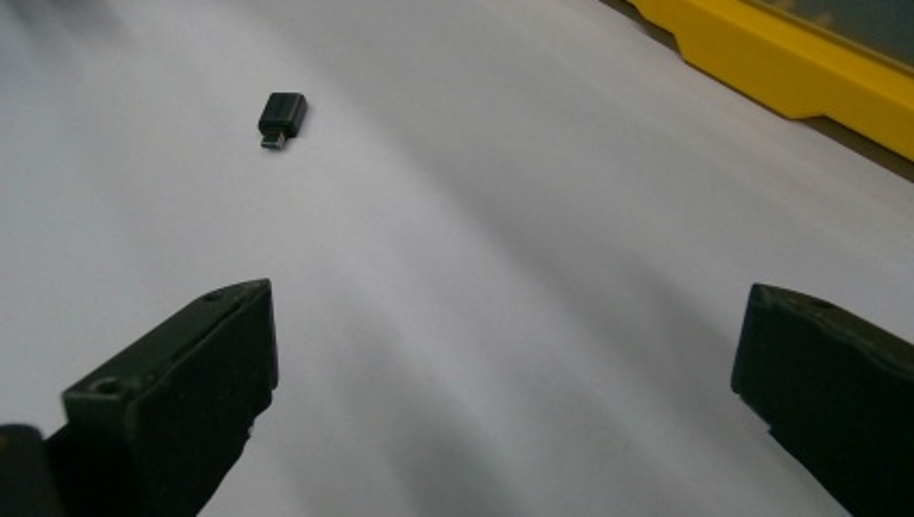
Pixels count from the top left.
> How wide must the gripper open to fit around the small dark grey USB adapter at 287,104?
Maybe 1.5 cm.
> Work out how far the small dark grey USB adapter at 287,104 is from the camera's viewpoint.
18.7 cm or so.
